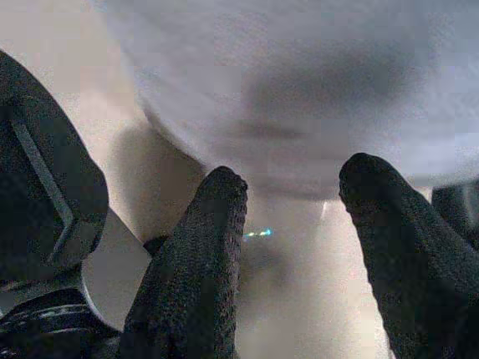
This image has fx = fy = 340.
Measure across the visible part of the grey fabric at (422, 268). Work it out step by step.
Physical size ≈ 2.3 cm
Edge pixels: (376, 297), (466, 242)
Size in pixels = √((466 − 376)² + (297 − 242)²) = 105 px
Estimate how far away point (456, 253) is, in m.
0.06
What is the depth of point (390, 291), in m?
0.07
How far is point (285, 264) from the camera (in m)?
0.48
